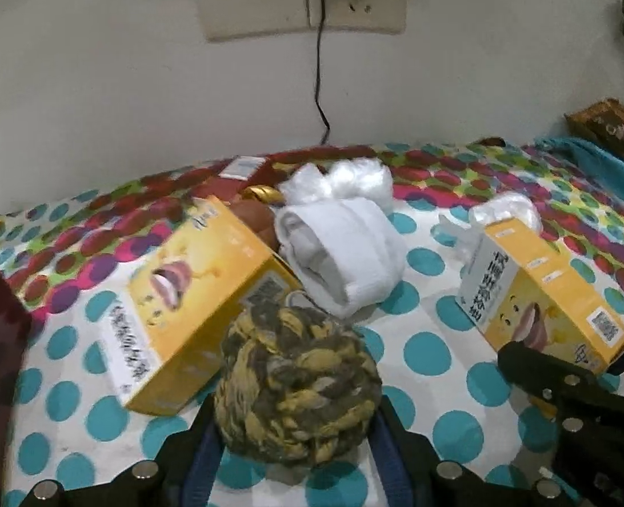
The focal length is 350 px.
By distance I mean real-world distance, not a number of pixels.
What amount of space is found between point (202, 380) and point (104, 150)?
0.873 ft

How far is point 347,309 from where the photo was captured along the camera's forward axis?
0.165 m

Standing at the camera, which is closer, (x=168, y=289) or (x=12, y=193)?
(x=168, y=289)

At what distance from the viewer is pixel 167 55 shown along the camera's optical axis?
9.77 inches

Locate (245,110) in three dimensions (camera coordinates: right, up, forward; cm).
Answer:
(-5.8, 13.3, 29.8)

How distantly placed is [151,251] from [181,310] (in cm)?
11.8

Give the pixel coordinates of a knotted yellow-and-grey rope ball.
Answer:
(296,387)

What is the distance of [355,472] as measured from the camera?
0.118 m

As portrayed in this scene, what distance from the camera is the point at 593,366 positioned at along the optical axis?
10.0cm

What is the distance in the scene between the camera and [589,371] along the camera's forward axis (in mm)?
100

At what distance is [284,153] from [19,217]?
293 mm

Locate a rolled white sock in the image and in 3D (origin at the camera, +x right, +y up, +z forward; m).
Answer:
[342, 255], at (0.014, -0.001, 0.159)

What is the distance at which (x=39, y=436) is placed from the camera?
121mm

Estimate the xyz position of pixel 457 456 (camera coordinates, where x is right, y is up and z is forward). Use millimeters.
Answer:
(63, -82, 119)

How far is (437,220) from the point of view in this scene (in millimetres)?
239

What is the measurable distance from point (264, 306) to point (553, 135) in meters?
0.450

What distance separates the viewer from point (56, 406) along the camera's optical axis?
135mm

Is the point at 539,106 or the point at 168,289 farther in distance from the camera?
the point at 539,106
